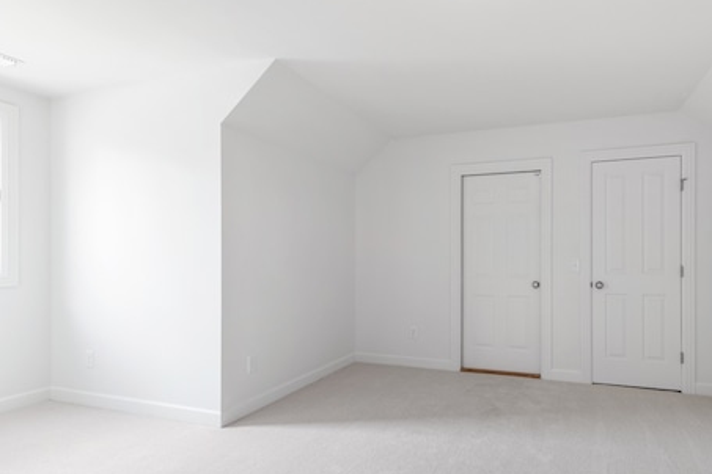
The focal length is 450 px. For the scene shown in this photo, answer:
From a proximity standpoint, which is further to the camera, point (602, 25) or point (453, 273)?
point (453, 273)

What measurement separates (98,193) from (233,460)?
7.86 feet

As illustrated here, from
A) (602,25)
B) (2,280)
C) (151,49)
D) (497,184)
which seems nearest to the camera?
(602,25)

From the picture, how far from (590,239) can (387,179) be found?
218cm

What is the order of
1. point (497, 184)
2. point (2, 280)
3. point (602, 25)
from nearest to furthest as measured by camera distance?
point (602, 25) → point (2, 280) → point (497, 184)

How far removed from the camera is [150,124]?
3.59 meters

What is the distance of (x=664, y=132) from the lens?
3.67m

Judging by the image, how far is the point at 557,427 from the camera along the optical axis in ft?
9.47

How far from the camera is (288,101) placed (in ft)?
11.4

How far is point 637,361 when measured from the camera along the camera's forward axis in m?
3.68

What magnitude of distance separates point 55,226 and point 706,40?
487 cm

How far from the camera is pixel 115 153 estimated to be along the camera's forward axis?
3754mm

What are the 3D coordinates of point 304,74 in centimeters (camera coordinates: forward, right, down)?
(331, -34, -114)

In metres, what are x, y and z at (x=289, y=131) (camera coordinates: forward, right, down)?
(3.80, -0.51, -0.85)

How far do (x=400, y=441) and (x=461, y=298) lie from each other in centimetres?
203

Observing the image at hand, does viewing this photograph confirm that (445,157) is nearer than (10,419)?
No

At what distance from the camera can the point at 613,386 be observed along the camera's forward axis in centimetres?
372

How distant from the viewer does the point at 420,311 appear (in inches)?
185

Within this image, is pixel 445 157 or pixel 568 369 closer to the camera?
pixel 568 369

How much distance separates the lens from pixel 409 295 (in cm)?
477

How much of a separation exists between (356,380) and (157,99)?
2.86 metres

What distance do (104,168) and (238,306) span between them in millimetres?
1553

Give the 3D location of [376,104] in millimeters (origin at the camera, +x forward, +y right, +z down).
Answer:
(3843, 196, -1107)
